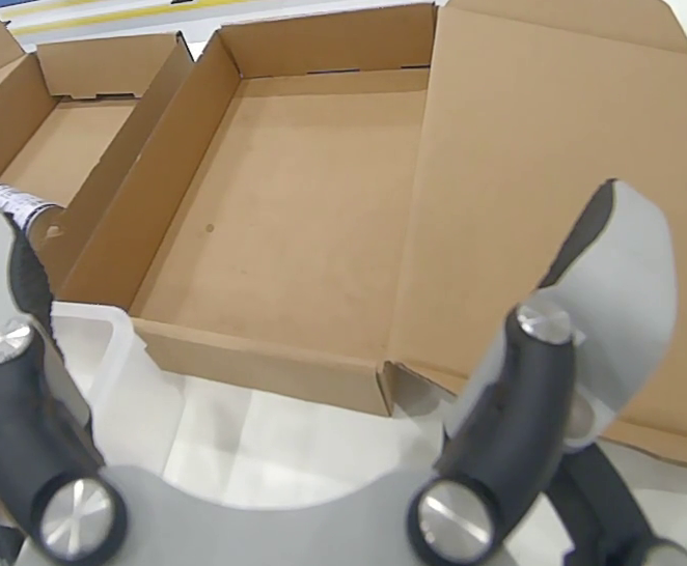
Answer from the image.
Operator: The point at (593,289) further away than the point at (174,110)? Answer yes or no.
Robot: No
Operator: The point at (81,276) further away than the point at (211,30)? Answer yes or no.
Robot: No
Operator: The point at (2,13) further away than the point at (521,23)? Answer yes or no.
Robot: Yes
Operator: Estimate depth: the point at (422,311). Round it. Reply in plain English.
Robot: The photo places the point at (422,311) at a depth of 0.26 m.
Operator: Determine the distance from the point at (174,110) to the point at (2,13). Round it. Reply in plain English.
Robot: The distance of the point at (174,110) from the point at (2,13) is about 3.53 m.
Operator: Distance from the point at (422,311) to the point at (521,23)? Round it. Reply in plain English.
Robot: The direct distance between the point at (521,23) and the point at (422,311) works out to 0.27 m.
